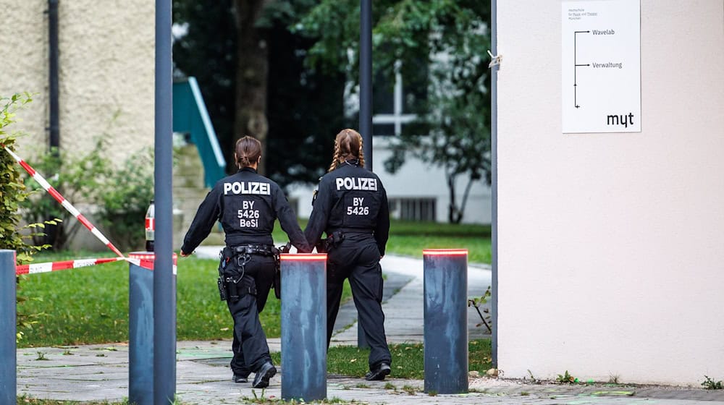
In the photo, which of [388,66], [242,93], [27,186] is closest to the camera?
[27,186]

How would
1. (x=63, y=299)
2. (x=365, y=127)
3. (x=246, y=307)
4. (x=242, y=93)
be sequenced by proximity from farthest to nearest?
(x=242, y=93) > (x=63, y=299) > (x=365, y=127) > (x=246, y=307)

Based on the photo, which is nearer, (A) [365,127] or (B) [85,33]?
(A) [365,127]

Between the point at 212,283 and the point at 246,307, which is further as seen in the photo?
the point at 212,283

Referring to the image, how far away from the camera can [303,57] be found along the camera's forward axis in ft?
221

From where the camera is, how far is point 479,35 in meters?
47.2

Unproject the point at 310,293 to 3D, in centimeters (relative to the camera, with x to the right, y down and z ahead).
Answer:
(-29, 51, 1360)

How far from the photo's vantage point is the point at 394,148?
6919 centimetres

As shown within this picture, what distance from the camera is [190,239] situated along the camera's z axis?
15.9 m

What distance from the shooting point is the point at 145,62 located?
1432 inches

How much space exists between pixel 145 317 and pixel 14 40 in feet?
72.2

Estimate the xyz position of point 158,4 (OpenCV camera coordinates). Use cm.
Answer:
(-108, -105, 1290)

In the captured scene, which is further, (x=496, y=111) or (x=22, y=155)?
(x=22, y=155)

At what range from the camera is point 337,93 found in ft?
225

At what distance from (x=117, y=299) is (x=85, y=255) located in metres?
7.74

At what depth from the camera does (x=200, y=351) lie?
19.3 metres

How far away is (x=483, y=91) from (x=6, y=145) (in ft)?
108

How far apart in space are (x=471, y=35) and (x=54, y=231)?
553 inches

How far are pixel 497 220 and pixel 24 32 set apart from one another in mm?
19852

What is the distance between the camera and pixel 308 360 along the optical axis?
1368 centimetres

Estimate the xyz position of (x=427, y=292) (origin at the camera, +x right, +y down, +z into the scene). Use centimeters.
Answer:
(39, 53, 1430)

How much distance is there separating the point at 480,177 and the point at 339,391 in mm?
52878

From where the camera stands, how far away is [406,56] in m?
46.2
